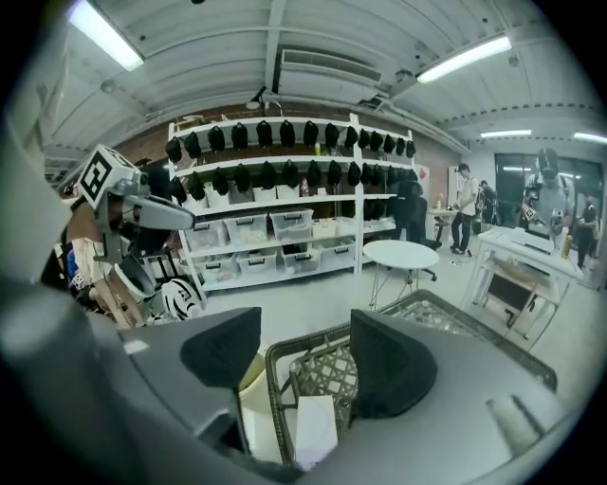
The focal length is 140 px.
Estimate depth: point (189, 310). (Unit: centimetres) Just the number.
106.6
From the camera, how far is point (303, 211), in centimetres? Just the number.
134.8
What's the distance from my viewpoint to point (371, 239), in centimetres? Just the number.
210.6
What's the distance to point (373, 243) from the camera position, in centimetres? Just the number.
101.5
Is it the case that point (285, 128) lies farther from the camera than point (205, 266)?
Nope.
